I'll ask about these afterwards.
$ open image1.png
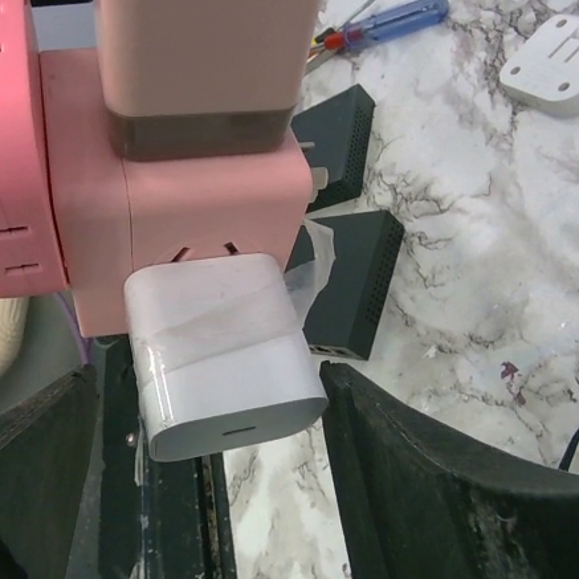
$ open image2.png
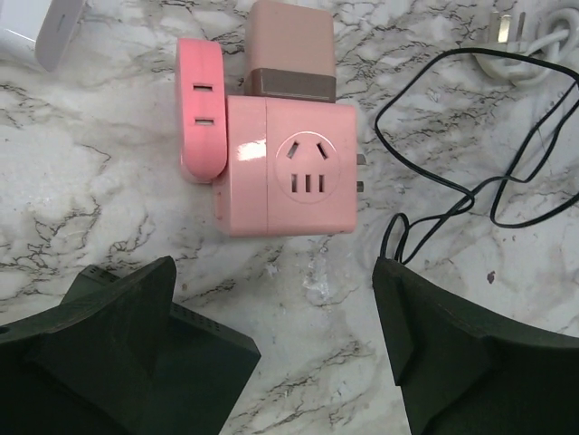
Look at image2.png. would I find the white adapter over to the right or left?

left

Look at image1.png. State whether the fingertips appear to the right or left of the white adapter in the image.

left

